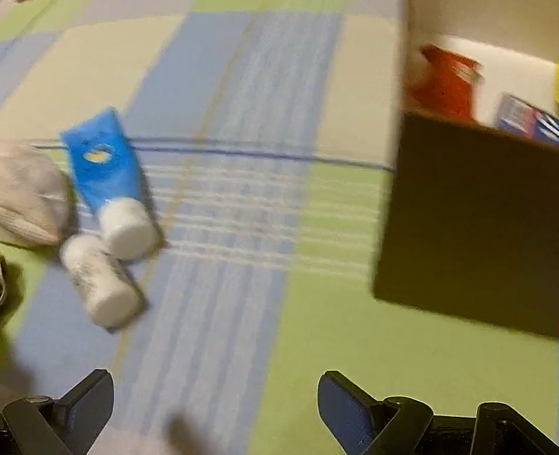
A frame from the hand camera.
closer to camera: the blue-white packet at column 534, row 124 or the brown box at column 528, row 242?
brown box
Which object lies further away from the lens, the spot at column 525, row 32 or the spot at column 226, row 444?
spot at column 525, row 32
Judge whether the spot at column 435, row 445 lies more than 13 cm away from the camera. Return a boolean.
false
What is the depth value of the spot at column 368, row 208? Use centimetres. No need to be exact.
24
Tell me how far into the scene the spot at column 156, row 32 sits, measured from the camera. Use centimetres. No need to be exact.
37
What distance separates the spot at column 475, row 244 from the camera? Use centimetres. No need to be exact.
15
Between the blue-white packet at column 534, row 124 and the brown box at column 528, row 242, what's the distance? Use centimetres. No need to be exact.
12
